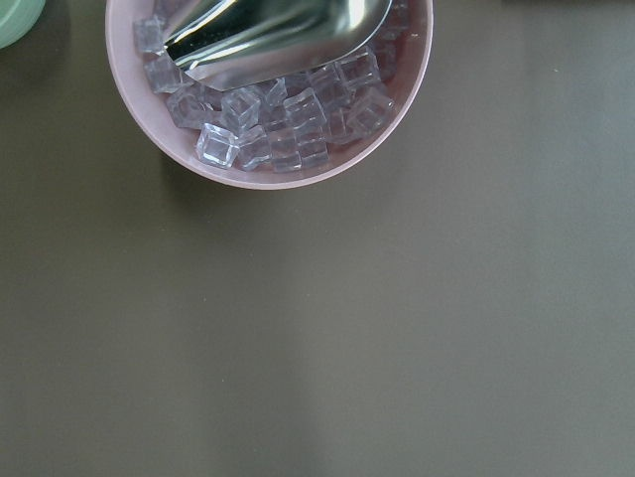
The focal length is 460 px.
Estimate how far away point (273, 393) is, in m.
0.380
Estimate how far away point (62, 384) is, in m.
0.384
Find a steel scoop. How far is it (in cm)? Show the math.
Location: (228, 44)
Endpoints: (165, 45), (360, 45)
Apparent size = 360 − 165 = 195 px
Real size ≈ 12.4 cm
Depth = focal length × real size ÷ apparent size = 460 × 12.4 ÷ 195 = 29.3 cm
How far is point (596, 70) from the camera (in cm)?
36.0
